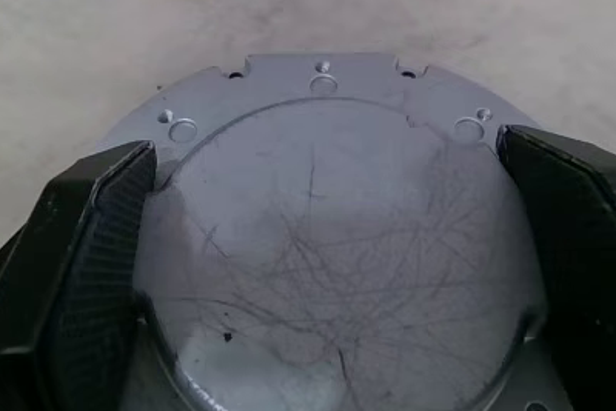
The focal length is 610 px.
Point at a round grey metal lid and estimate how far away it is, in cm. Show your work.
Pixel: (339, 277)
Opposite edges: (136, 275), (532, 244)
Apparent size = √((532 - 136)² + (275 - 244)²) = 397 px
Actual size ≈ 5.9 cm
Depth = focal length · actual size / apparent size = 610 · 5.9 / 397 = 9.1 cm
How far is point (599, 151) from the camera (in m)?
0.09
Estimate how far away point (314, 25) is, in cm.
16.2
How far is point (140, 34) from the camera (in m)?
0.16
